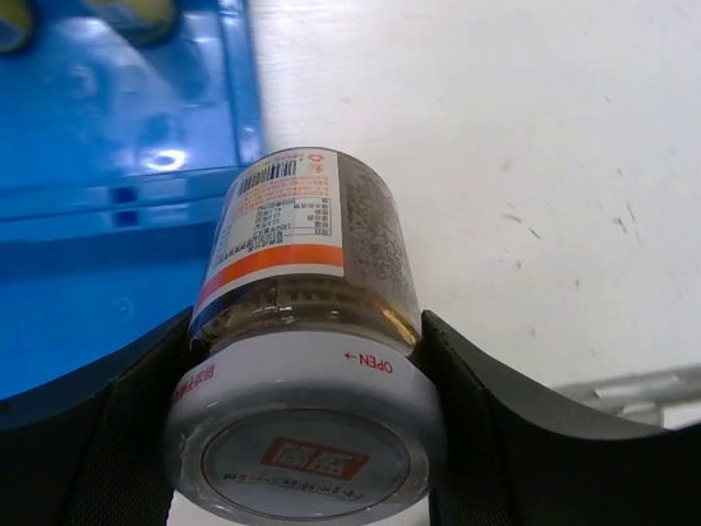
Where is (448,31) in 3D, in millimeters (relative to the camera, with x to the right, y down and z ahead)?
(67, -158, 343)

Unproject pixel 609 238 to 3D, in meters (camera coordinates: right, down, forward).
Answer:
(0.198, -0.019, 0.388)

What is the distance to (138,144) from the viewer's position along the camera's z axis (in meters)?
0.326

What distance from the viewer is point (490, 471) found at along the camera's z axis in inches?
3.09

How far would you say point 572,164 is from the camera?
14.67 inches

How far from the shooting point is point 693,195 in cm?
39.1

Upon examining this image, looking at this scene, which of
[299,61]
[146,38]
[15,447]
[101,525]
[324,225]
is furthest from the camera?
[299,61]

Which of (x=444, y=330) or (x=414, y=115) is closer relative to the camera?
(x=444, y=330)

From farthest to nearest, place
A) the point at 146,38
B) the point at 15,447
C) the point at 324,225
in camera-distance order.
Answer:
the point at 146,38 > the point at 324,225 > the point at 15,447

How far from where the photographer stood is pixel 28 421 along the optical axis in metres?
0.066

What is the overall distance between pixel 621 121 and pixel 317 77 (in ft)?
0.737

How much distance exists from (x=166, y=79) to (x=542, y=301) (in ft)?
1.033

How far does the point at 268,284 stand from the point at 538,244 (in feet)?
1.041

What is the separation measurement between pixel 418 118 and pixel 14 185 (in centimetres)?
27.6

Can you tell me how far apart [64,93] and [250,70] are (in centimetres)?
13.2

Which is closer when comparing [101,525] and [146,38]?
[101,525]

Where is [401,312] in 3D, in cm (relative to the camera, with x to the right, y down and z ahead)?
(1.2, 1.1, 11.5)

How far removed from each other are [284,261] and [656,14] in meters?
0.383

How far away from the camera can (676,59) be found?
368mm

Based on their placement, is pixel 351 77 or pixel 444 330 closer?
pixel 444 330

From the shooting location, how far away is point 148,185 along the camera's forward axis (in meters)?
0.230

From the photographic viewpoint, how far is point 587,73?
0.361 meters

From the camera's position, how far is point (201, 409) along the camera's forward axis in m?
0.090
